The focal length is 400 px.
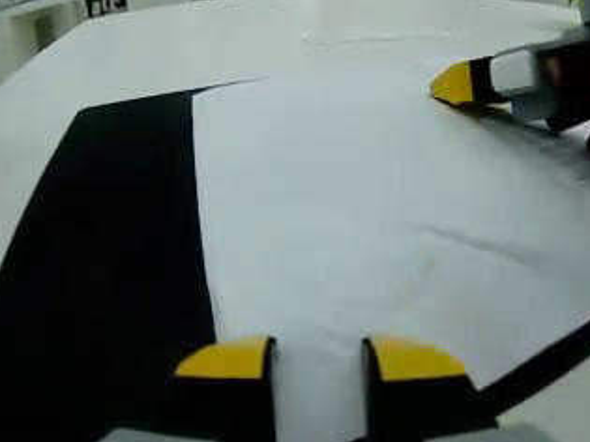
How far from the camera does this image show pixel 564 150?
20.7 cm

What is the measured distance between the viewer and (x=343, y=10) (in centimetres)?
66.2

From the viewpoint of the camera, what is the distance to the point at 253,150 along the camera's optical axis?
0.235 metres

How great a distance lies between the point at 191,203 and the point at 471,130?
7.01 inches

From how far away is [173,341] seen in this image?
134 millimetres

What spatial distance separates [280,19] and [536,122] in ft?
1.608

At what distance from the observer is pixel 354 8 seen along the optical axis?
27.18 inches

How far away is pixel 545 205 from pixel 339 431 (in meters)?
0.146

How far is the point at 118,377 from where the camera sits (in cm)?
12.1

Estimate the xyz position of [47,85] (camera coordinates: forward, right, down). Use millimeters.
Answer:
(392, -306, -152)

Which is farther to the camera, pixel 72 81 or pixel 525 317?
pixel 72 81

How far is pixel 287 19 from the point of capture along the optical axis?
0.594 m

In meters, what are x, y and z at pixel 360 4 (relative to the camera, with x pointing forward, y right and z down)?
(0.721, 0.134, -0.445)

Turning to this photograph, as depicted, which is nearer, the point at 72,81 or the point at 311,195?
the point at 311,195

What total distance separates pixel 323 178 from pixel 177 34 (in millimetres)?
466

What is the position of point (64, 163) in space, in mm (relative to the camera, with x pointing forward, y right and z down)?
(238, -160, -34)

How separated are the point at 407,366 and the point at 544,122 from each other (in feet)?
0.761

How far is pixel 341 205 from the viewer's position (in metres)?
0.186

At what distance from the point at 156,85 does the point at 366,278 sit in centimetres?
29.9

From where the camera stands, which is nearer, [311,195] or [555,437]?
[555,437]

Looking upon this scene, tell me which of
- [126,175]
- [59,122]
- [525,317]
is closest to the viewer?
[525,317]

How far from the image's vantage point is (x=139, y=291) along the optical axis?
15.2 cm

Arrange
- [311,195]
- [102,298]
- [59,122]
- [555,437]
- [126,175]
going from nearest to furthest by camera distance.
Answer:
[555,437] < [102,298] < [311,195] < [126,175] < [59,122]
